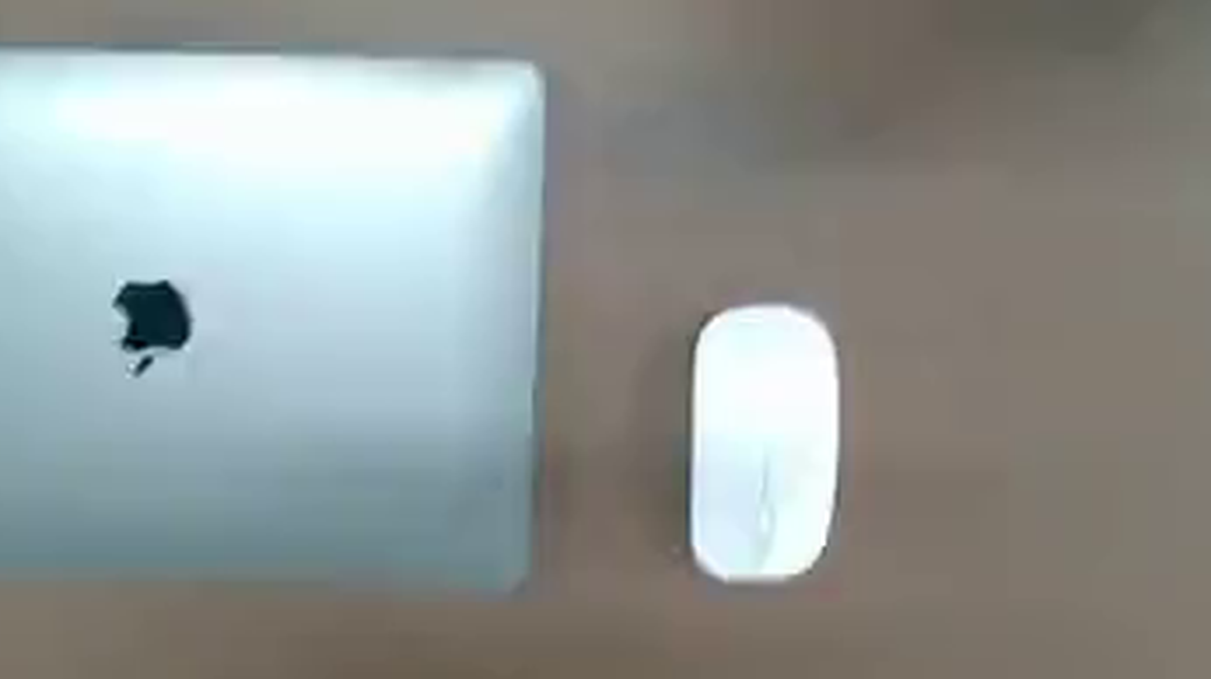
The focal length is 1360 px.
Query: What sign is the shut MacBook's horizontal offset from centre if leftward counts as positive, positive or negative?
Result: positive
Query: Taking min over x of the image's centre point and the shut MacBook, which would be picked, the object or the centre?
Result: the object
